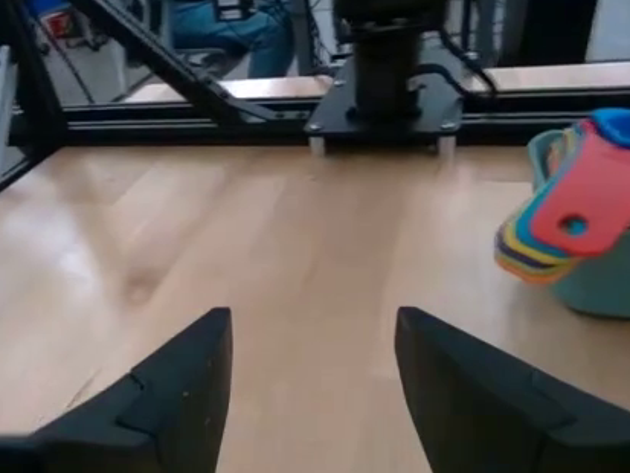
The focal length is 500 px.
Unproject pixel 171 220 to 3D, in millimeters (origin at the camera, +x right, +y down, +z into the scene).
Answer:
(-111, -12, 372)

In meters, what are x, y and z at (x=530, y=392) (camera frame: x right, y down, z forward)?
(0.029, 0.021, 0.069)

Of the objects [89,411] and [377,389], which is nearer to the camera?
[89,411]

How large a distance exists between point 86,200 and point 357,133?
0.238 meters

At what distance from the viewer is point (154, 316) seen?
0.936ft

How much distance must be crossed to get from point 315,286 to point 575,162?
0.148 metres

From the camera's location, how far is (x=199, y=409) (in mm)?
70

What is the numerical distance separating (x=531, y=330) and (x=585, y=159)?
87 millimetres

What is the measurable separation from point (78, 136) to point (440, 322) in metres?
0.514

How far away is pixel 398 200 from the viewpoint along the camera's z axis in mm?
362

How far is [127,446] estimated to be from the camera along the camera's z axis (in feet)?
0.153

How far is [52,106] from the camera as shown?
50.1cm

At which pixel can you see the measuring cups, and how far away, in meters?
[613,191], 0.203 meters

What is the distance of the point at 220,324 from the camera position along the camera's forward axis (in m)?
0.092

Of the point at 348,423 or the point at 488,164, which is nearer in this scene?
the point at 348,423

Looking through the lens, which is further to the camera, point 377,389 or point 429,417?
point 377,389

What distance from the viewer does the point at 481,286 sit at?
28.2cm

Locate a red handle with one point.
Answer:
(575, 205)

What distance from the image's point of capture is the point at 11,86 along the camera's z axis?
1.539ft
